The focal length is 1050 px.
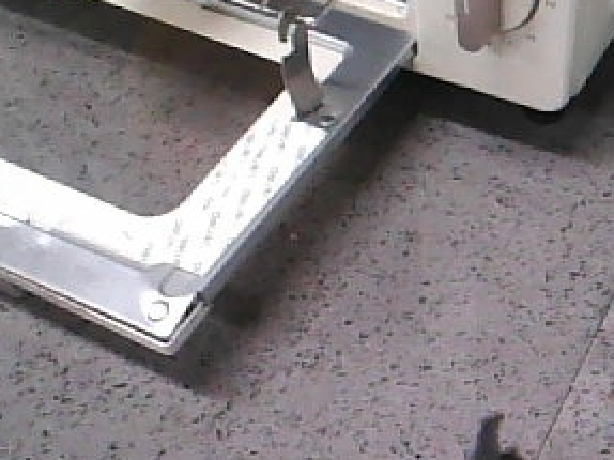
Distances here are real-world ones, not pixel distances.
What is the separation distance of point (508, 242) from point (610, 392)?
2.91 inches

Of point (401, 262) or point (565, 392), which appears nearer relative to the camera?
point (565, 392)

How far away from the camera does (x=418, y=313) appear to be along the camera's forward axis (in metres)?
0.37

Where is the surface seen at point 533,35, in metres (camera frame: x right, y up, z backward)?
(0.080, 0.069, -0.369)

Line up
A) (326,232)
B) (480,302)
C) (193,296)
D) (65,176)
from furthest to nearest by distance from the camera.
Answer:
(65,176) → (326,232) → (480,302) → (193,296)

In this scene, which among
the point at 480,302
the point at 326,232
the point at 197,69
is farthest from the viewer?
the point at 197,69

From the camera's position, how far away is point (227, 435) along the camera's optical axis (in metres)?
0.34

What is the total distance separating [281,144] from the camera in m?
0.38

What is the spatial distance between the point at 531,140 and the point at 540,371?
0.11 meters

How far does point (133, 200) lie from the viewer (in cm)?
42.1

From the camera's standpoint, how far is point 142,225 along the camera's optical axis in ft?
1.20

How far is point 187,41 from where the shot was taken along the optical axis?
486mm

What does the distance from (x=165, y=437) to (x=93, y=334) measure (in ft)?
0.17

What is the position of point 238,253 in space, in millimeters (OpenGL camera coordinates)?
(-22, -8, -347)

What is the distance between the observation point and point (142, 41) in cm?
48.9

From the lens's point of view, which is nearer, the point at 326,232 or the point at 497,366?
the point at 497,366

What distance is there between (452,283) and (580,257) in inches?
1.93

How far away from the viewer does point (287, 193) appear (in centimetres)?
36.3

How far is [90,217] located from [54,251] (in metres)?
0.02

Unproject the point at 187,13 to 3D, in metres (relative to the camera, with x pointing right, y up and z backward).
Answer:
(-0.047, 0.087, -0.438)

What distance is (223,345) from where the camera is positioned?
1.210ft

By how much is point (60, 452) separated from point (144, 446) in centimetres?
2.6
